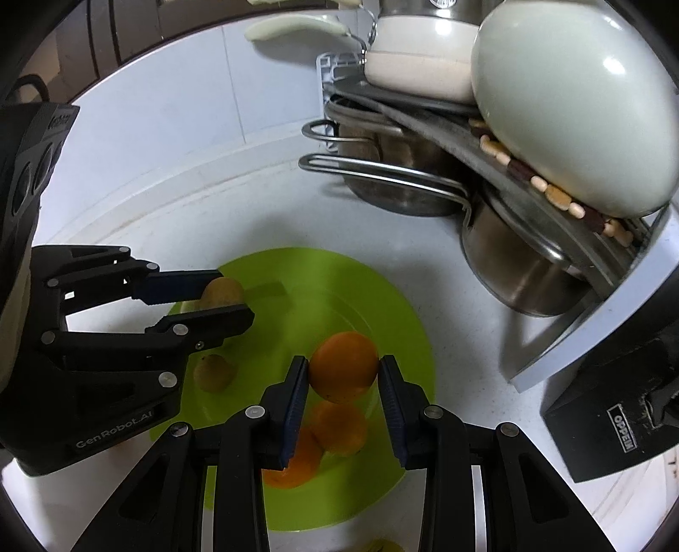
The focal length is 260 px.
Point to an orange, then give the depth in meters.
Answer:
(343,365), 0.110 meters

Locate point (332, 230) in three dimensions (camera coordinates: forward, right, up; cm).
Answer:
(27.0, -1.1, 6.4)

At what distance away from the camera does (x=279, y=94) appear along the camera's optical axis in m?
0.289

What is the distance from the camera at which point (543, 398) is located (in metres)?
0.155

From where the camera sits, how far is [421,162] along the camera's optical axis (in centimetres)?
21.7

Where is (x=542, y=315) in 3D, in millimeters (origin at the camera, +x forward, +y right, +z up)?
(192, 186, -23)

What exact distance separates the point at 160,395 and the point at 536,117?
7.39 inches

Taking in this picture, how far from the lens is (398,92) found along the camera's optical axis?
187mm

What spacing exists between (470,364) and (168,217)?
411 mm

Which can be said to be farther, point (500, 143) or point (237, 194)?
point (237, 194)

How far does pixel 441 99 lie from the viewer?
0.554 feet

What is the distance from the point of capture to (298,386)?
0.313ft

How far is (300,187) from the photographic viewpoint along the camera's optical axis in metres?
0.325

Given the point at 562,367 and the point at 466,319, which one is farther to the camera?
the point at 466,319

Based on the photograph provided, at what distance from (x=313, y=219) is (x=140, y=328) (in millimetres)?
223

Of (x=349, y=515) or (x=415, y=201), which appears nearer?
(x=349, y=515)

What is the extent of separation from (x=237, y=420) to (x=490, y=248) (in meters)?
0.215

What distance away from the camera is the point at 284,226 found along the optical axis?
10.94 inches
